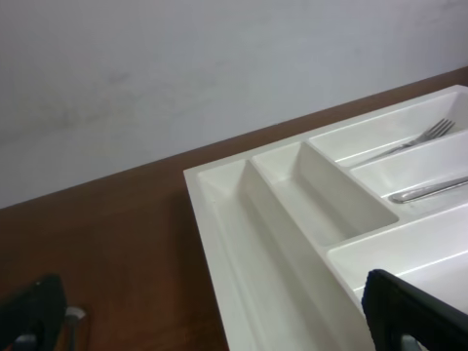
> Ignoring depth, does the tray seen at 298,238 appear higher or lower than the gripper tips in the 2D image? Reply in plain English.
The tray seen at 298,238 is higher in the 2D image.
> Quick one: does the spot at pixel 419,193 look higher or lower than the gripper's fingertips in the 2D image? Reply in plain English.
The spot at pixel 419,193 is higher in the 2D image.
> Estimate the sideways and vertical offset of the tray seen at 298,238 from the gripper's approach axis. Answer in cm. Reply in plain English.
It's 7.6 centimetres right and 10.7 centimetres down in the gripper's frame.
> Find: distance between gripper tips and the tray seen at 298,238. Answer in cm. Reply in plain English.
21.2 centimetres.
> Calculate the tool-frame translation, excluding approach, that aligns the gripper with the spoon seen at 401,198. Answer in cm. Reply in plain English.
It's 21.5 centimetres right and 11.2 centimetres down.
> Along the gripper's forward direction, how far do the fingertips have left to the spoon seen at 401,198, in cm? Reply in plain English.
That'd be 24.7 centimetres.
